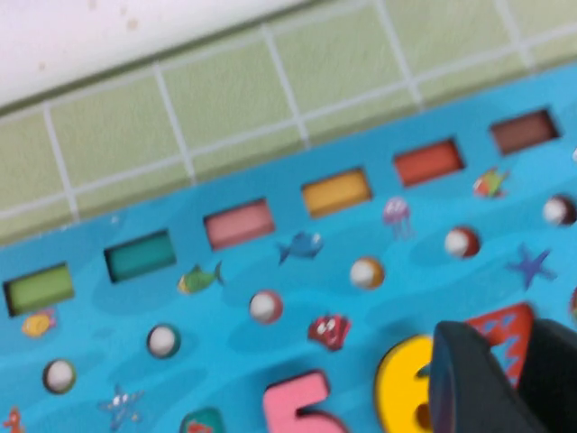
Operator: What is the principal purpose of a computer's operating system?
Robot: An operating system manages the computer's hardware and provides services to the programs that run on it.
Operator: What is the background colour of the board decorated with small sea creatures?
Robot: The background of the board is bright blue.
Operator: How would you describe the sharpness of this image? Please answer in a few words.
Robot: Soft and slightly blurred.
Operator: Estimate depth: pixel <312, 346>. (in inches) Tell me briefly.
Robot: Seen from the camera, pixel <312, 346> lies at a depth of 8.6 inches.
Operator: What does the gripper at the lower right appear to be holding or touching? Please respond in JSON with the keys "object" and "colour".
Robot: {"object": "patterned puzzle piece", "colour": "red"}
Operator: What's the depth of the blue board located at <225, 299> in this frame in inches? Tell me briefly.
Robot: In camera coordinates, the blue board located at <225, 299> has a depth of 8.9 inches.
